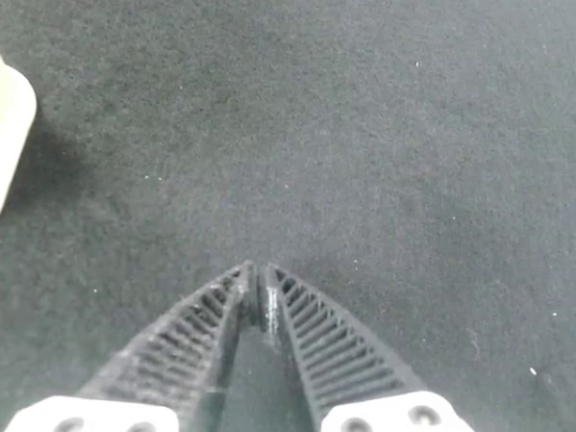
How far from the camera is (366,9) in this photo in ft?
0.804

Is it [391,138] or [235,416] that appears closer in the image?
[235,416]

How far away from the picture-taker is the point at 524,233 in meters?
0.223

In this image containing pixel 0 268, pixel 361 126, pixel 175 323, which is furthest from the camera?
pixel 361 126

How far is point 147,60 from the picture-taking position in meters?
0.200

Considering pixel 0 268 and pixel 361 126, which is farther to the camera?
pixel 361 126

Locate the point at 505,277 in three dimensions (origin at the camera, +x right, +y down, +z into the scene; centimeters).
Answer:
(10.8, 3.1, 21.2)

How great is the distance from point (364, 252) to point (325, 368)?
0.355 ft

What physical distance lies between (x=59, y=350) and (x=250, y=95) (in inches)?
5.19

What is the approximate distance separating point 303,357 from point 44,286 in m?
0.111

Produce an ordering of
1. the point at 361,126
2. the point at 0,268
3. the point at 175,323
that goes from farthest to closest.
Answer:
the point at 361,126, the point at 0,268, the point at 175,323

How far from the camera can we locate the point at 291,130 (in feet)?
0.679

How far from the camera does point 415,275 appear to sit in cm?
19.9

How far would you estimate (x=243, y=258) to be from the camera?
0.180 metres

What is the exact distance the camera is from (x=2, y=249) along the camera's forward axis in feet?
0.526

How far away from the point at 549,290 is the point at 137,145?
0.210m

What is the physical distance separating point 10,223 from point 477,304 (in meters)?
0.200

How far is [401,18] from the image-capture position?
0.818 feet

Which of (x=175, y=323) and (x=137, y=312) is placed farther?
(x=137, y=312)

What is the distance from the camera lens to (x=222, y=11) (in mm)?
219

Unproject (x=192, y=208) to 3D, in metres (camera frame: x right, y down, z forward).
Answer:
(-0.040, -0.003, 0.182)

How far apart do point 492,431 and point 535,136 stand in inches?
6.39

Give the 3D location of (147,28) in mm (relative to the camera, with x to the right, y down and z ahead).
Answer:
(-65, -87, 206)
